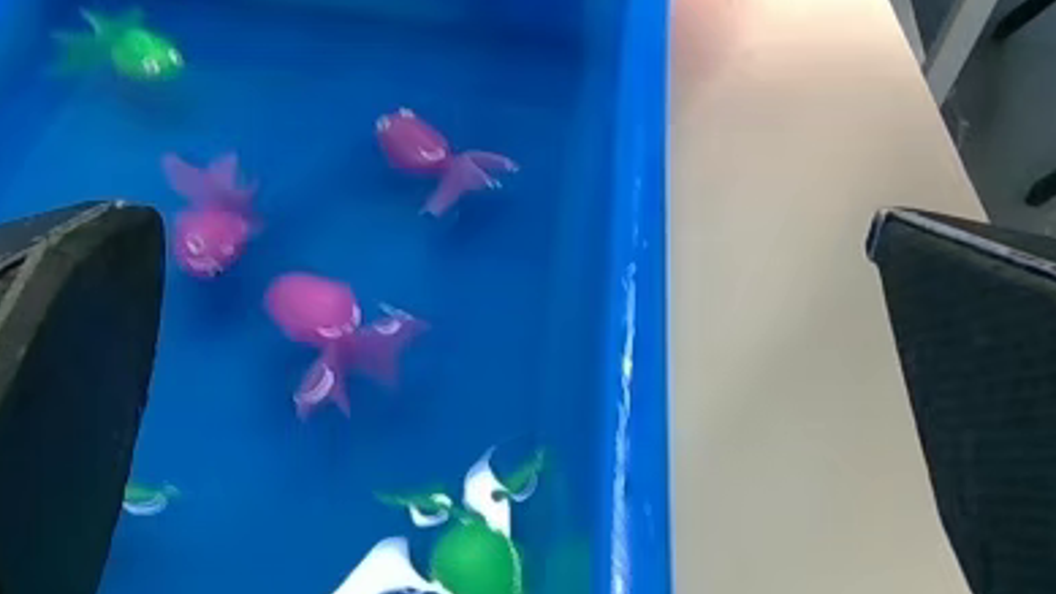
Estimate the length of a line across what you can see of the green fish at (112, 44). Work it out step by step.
True size ≈ 3.5 cm
Edges: (58, 44), (172, 44)
Size in pixels = 172 - 58 = 114 px
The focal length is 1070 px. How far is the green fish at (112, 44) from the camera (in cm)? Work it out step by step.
Depth = focal length · true size / size in pixels = 1070 · 3.5 / 114 = 32.9 cm
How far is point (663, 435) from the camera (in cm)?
16.4
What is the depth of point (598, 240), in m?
0.203
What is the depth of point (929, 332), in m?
0.090
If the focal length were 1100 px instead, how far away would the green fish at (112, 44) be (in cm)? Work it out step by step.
Depth = focal length · true size / size in pixels = 1100 · 3.5 / 114 = 33.8 cm
